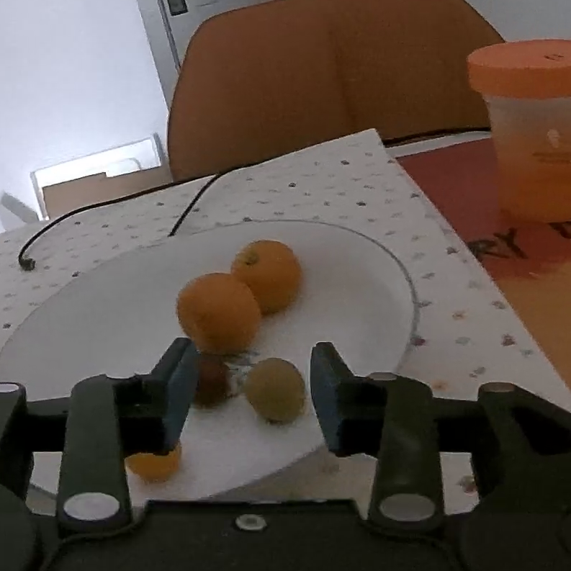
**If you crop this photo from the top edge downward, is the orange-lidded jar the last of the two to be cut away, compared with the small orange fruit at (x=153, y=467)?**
no

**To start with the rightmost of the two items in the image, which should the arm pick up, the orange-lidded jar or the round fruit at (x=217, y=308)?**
the orange-lidded jar

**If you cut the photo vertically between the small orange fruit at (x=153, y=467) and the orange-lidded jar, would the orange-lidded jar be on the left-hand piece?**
no

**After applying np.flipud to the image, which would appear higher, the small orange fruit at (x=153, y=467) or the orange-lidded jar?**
the small orange fruit

